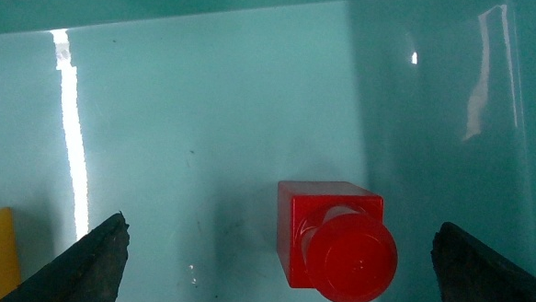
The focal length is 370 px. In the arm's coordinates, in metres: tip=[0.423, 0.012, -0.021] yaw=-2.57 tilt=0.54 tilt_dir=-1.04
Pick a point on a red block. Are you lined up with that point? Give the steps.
Red block: at (334, 234)
Spot straight below the gripper: (266, 201)
Error right in the image: about 0.014 m
Error up in the image: about 0.000 m
Image right, in the arm's axes = (cos(yaw), sin(yaw)) = (cos(-2.57), sin(-2.57)) = (-0.841, -0.541)
Image up, in the arm's axes = (-sin(yaw), cos(yaw)) = (0.541, -0.841)
Move = error right * image right + error up * image up = 0.014 * (-0.841, -0.541) + 0.000 * (0.541, -0.841) = (-0.012, -0.008) m
Target = tip + move = (0.423, 0.012) + (-0.012, -0.008) = (0.411, 0.004) m
Distance to move = sqrt((-0.012)^2 + (-0.008)^2) = 0.014 m
Lined up (within 0.02 m)? 0.014 < 0.02, so yes
